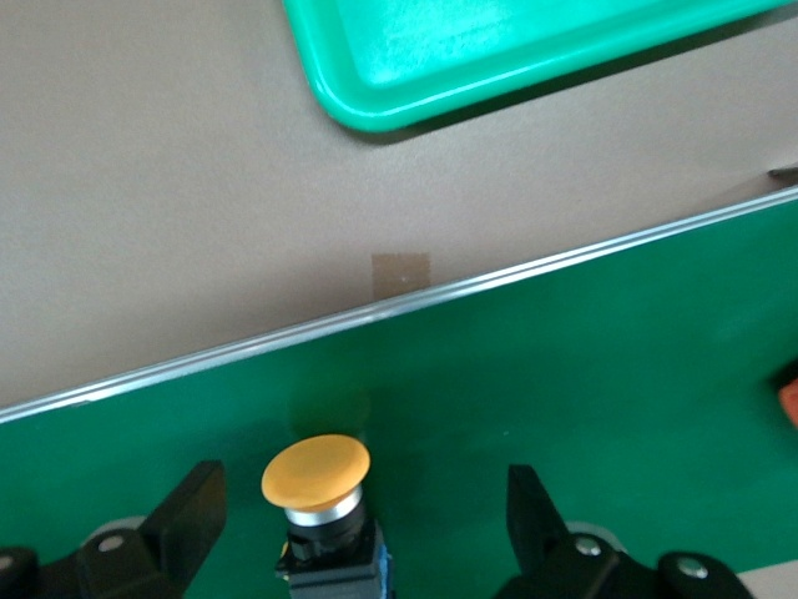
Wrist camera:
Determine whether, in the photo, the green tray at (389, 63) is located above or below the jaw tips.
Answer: above
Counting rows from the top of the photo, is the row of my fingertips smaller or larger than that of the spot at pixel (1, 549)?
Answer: smaller
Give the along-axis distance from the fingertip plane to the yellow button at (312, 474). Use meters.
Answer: 0.006 m
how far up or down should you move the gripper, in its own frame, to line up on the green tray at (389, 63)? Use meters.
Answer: up 0.164 m
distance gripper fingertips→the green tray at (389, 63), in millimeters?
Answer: 183 mm
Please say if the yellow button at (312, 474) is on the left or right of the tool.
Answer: left
